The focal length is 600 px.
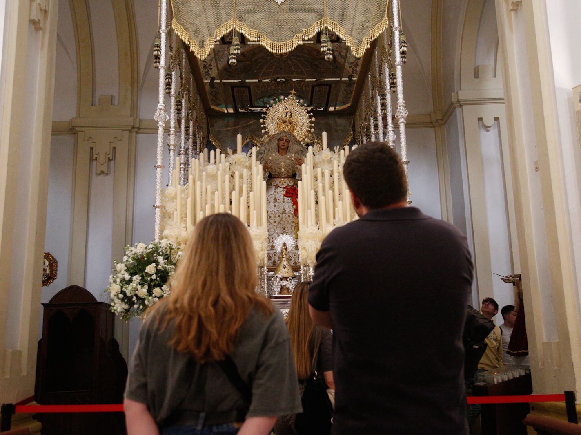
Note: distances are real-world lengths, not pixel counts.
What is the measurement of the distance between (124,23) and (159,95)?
4261 millimetres

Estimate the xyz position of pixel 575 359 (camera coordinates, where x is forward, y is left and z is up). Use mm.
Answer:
(3976, -1892, -946)

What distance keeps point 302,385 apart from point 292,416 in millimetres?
185

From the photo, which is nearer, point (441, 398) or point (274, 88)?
point (441, 398)

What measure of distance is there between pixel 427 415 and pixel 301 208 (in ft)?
14.4

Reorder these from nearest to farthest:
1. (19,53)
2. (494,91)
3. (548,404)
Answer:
(548,404), (19,53), (494,91)

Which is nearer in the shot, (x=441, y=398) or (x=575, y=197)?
(x=441, y=398)

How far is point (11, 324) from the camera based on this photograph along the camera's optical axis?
190 inches

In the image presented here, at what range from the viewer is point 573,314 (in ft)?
13.2

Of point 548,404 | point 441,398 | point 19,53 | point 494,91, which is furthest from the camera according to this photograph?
point 494,91

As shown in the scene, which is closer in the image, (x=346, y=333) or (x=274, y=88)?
(x=346, y=333)

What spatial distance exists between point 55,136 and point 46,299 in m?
2.68

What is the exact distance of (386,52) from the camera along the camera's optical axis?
7275 millimetres

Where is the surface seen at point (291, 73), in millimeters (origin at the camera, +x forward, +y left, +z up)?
(9383, -19, 2256)

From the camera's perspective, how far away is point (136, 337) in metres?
9.08

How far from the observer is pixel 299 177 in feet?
26.1

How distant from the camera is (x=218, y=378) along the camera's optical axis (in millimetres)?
1906

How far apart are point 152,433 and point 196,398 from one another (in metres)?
0.20

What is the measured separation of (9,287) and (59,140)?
5.72m

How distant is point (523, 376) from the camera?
5050 millimetres

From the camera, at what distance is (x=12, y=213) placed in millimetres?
4681

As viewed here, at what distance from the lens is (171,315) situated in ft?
6.27

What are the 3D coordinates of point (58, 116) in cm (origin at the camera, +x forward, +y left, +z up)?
(1013, 392, 170)
